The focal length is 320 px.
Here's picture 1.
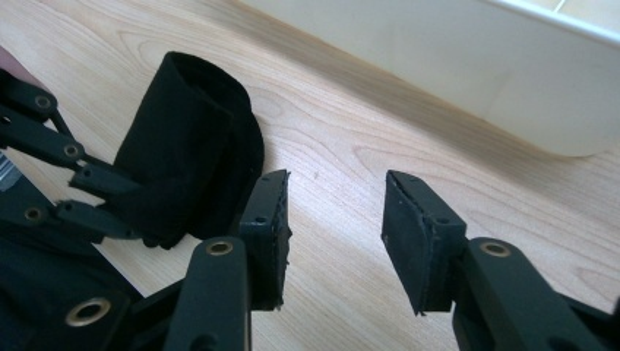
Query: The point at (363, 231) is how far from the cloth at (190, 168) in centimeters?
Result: roughly 9.4 cm
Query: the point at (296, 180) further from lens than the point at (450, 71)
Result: yes
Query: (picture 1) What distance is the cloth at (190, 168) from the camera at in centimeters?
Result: roughly 16.2 cm
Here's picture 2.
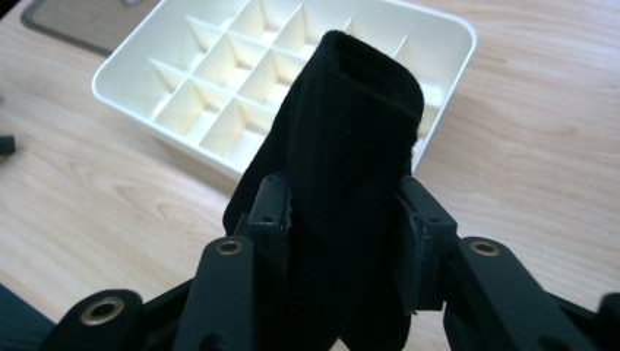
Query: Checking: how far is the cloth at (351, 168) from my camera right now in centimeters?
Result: roughly 7.4 cm
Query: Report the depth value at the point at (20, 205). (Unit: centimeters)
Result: roughly 33.9 cm
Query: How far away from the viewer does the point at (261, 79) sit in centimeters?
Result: roughly 32.7 cm
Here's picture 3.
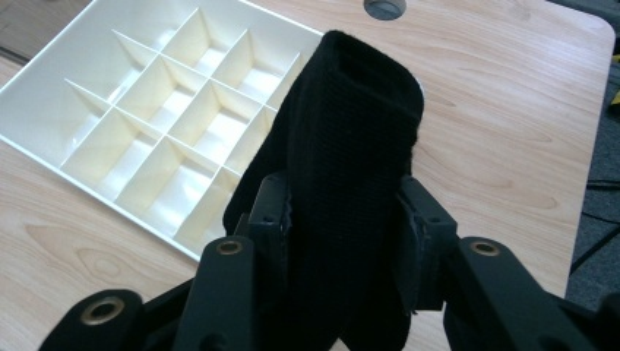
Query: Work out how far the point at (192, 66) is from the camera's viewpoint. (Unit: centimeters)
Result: roughly 34.2 cm
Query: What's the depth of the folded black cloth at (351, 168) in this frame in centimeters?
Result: roughly 7.3 cm
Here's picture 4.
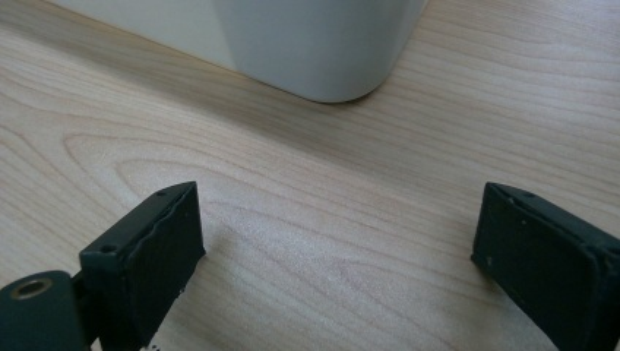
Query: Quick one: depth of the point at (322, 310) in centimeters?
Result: roughly 9.2 cm
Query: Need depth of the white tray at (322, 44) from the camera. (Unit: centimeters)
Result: roughly 9.8 cm
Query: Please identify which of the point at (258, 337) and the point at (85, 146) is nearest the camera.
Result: the point at (258, 337)
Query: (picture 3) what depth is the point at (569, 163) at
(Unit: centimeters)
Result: roughly 30.2 cm
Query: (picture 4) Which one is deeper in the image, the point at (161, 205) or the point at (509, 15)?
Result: the point at (509, 15)
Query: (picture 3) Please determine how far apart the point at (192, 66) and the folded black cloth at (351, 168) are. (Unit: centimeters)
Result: roughly 32.3 cm
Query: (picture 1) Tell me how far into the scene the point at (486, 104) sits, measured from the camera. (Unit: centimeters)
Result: roughly 16.2 cm
